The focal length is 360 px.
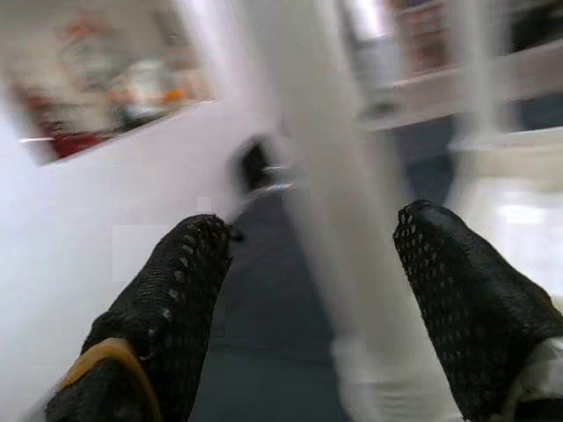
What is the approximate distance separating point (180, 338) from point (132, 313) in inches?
0.39

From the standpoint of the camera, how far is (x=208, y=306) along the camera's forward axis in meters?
0.082

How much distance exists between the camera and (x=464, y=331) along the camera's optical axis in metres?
0.066

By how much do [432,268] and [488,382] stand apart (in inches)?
0.94

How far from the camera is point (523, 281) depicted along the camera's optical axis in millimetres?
63

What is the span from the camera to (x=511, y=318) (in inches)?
2.31

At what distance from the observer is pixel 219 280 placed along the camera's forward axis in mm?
93

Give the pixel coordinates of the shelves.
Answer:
(426, 39)

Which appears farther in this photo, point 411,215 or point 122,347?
point 411,215

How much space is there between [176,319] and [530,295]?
61 millimetres

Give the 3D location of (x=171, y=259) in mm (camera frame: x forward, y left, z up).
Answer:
(73, 23, -12)

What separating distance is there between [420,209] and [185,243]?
0.058 m

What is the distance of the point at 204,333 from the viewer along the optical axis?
7.8cm

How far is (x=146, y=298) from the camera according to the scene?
0.207 feet

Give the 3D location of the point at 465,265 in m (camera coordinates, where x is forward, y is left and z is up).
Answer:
(0.068, -0.035, -0.012)

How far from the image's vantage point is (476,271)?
0.218ft

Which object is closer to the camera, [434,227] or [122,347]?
[122,347]
